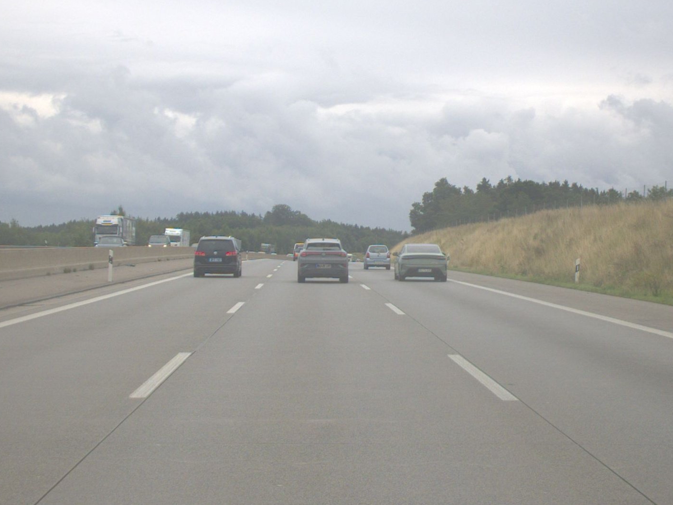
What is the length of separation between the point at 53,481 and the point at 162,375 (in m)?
7.84

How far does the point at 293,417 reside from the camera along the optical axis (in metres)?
13.9

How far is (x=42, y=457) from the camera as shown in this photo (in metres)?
11.3

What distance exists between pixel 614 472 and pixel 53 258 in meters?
44.0

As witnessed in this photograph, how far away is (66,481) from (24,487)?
0.34 meters

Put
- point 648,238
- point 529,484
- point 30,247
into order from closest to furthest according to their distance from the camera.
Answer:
point 529,484
point 30,247
point 648,238

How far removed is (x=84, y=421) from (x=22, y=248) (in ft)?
116

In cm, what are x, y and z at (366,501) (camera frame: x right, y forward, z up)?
(18, 965, -146)

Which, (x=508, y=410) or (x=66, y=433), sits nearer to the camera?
(x=66, y=433)

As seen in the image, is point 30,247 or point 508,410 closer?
point 508,410

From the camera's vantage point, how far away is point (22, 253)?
1881 inches

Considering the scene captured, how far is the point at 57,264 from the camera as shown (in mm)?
53797

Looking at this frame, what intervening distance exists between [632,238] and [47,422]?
63.1 meters

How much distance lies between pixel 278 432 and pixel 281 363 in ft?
23.3

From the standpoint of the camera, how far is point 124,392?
1597 centimetres

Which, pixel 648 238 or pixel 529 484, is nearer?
pixel 529 484

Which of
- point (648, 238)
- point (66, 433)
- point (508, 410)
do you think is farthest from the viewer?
point (648, 238)

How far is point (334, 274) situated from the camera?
188 feet

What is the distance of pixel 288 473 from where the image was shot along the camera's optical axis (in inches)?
417

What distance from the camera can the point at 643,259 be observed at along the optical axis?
66.9 m

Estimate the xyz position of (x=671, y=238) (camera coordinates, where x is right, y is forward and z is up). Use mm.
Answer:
(13453, 65597, 563)

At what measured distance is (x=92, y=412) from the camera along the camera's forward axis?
555 inches

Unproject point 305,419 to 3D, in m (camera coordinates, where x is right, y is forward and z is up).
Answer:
(-0.26, 13.75, -1.39)
